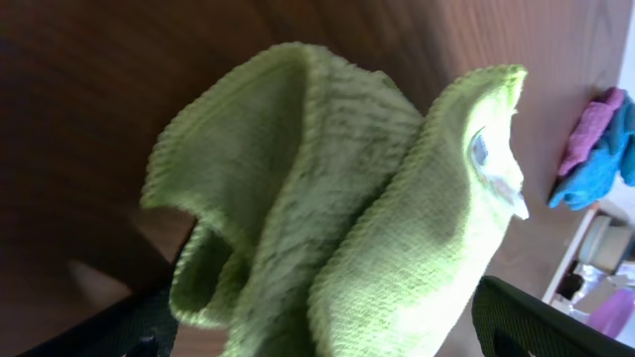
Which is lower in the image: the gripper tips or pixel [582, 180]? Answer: The gripper tips
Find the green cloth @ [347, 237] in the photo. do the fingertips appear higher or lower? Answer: Lower
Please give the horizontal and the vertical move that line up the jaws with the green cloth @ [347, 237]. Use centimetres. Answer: Right by 0.8 centimeters, up by 2.3 centimeters
